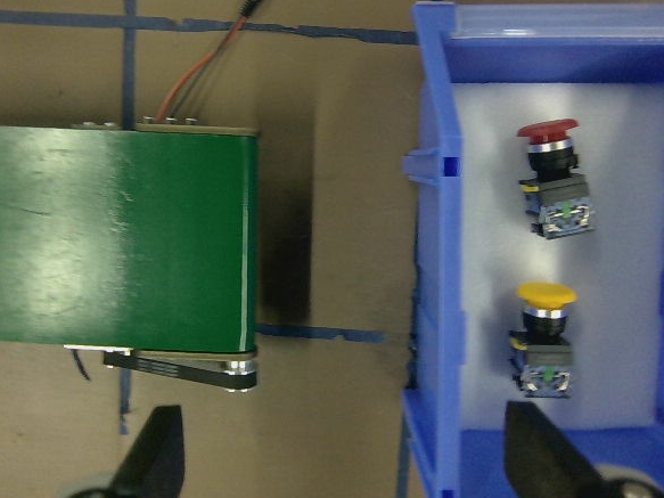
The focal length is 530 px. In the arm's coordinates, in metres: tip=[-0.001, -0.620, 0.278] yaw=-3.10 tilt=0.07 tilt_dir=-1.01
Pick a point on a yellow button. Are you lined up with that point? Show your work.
Yellow button: at (543, 295)
Going straight down, the gripper lands at: (330, 278)
Offset right in the image ≈ 0.160 m
Offset up in the image ≈ -0.012 m
Image right, in the arm's axes = (cos(yaw), sin(yaw)) = (cos(-3.10), sin(-3.10)) = (-0.999, -0.042)
Image up, in the arm's axes = (-sin(yaw), cos(yaw)) = (0.042, -0.999)
Move = offset right × image right + offset up × image up = 0.160 × (-0.999, -0.042) + (-0.012) × (0.042, -0.999) = (-0.160, 0.005) m
Target = tip + move = (-0.001, -0.620) + (-0.160, 0.005) = (-0.161, -0.615) m
Length of the move = √((-0.160)² + 0.005²) = 0.160 m
Lined up (within 0.02 m)? 0.160 ≥ 0.02, so no
